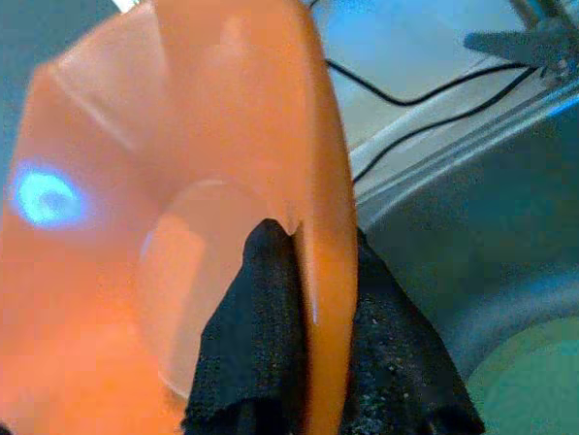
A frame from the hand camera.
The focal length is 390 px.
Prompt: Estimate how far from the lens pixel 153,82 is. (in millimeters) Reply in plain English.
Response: It's about 153 mm away.

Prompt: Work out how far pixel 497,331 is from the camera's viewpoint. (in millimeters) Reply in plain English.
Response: It's 372 mm away.

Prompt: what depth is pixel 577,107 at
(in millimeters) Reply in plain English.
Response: Maybe 288 mm.

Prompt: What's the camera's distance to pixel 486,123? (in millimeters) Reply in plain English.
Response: 348 mm, roughly.

